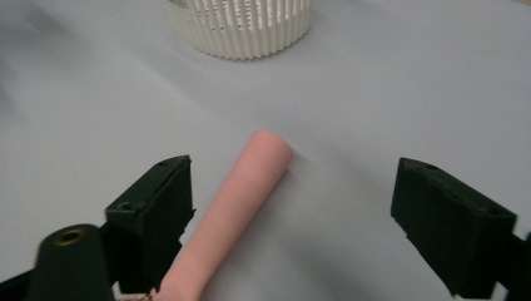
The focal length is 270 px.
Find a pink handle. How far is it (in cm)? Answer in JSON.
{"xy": [242, 202], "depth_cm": 15.8}
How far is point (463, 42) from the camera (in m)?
0.232
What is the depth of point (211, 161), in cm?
19.1
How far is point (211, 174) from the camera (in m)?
0.186
